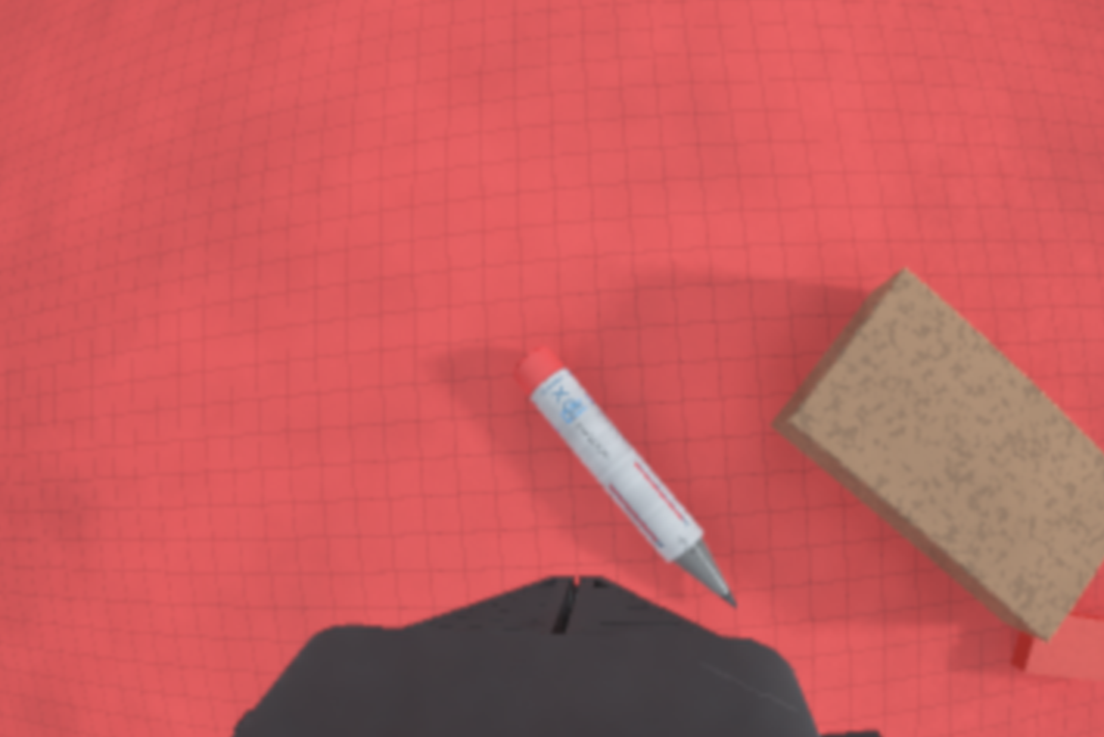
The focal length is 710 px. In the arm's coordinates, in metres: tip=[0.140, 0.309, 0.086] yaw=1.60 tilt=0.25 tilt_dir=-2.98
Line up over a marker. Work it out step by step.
Marker: pixel (620, 468)
Spot straight below the gripper: (605, 549)
Offset right in the image ≈ 0.005 m
Offset up in the image ≈ 0.026 m
Image right, in the arm's axes = (cos(yaw), sin(yaw)) = (cos(1.60), sin(1.60)) = (-0.029, 1.000)
Image up, in the arm's axes = (-sin(yaw), cos(yaw)) = (-1.000, -0.029)
Move = offset right * image right + offset up * image up = 0.005 * (-0.029, 1.000) + 0.026 * (-1.000, -0.029) = (-0.026, 0.004) m
New position = tip + move = (0.140, 0.309) + (-0.026, 0.004) = (0.114, 0.313) m
Length of the move = sqrt((-0.026)^2 + 0.004^2) = 0.026 m
Lined up to begin with (within 0.02 m)? 0.026 >= 0.02, so no
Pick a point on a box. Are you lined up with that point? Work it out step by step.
Box: pixel (962, 455)
Spot straight below the gripper: (605, 549)
Offset right in the image ≈ 0.103 m
Offset up in the image ≈ 0.029 m
Image right, in the arm's axes = (cos(yaw), sin(yaw)) = (cos(1.60), sin(1.60)) = (-0.029, 1.000)
Image up, in the arm's axes = (-sin(yaw), cos(yaw)) = (-1.000, -0.029)
Move = offset right * image right + offset up * image up = 0.103 * (-0.029, 1.000) + 0.029 * (-1.000, -0.029) = (-0.032, 0.102) m
New position = tip + move = (0.140, 0.309) + (-0.032, 0.102) = (0.108, 0.411) m
Length of the move = sqrt((-0.032)^2 + 0.102^2) = 0.107 m
Lined up (within 0.02 m)? 0.107 >= 0.02, so no
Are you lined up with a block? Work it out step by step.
Block: pixel (1077, 648)
Spot straight below the gripper: (605, 549)
Offset right in the image ≈ 0.163 m
Offset up in the image ≈ -0.039 m
Image right, in the arm's axes = (cos(yaw), sin(yaw)) = (cos(1.60), sin(1.60)) = (-0.029, 1.000)
Image up, in the arm's axes = (-sin(yaw), cos(yaw)) = (-1.000, -0.029)
Move = offset right * image right + offset up * image up = 0.163 * (-0.029, 1.000) + (-0.039) * (-1.000, -0.029) = (0.034, 0.164) m
New position = tip + move = (0.140, 0.309) + (0.034, 0.164) = (0.174, 0.473) m
Length of the move = sqrt(0.034^2 + 0.164^2) = 0.167 m
Lined up (within 0.02 m)? 0.167 >= 0.02, so no
